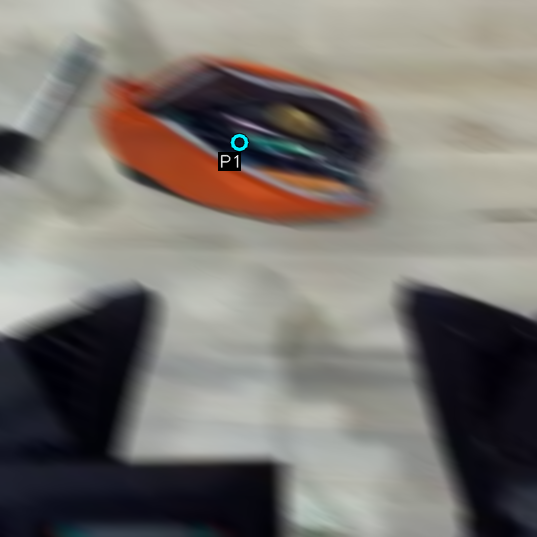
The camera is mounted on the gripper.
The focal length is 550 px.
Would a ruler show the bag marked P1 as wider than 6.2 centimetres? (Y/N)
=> Y
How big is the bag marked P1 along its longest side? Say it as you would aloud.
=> twenty-one centimetres
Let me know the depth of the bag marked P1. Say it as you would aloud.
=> forty-five centimetres
